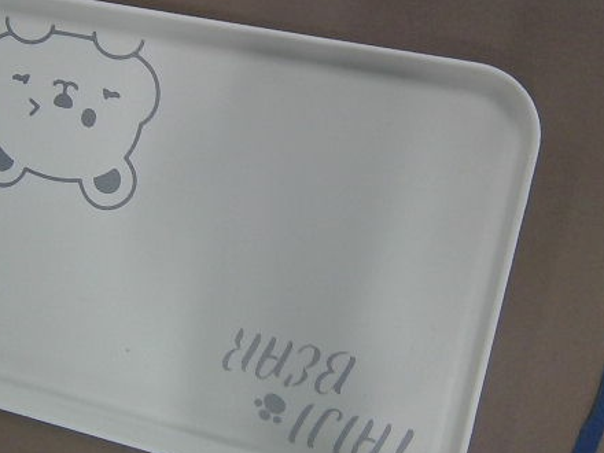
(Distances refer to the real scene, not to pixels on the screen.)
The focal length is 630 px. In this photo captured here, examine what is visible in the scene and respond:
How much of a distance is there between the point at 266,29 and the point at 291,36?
1.3 centimetres

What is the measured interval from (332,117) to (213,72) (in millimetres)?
64

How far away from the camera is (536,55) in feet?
0.97

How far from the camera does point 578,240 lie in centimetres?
30.5

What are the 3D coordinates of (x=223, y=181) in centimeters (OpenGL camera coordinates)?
(-4.0, 2.3, -31.9)

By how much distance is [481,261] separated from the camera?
12.17 inches

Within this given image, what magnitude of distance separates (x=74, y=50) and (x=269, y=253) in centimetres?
14.6

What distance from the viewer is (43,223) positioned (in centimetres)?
33.2

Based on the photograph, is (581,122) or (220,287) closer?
(581,122)

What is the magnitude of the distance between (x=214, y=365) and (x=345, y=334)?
70 millimetres

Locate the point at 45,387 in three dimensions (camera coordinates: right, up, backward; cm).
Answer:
(-14.0, -8.9, -34.3)

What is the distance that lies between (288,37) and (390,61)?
0.05 m

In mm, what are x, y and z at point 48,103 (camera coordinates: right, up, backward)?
(-134, 65, -324)

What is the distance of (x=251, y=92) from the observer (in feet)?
1.02

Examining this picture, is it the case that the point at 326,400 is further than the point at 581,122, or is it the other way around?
the point at 326,400

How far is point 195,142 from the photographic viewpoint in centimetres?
31.8

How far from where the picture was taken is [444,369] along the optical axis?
0.32 metres

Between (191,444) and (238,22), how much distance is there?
21.8 cm

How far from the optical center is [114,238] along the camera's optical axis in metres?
0.33

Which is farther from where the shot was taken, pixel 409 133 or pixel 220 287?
pixel 220 287

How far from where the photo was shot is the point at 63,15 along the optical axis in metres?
0.32
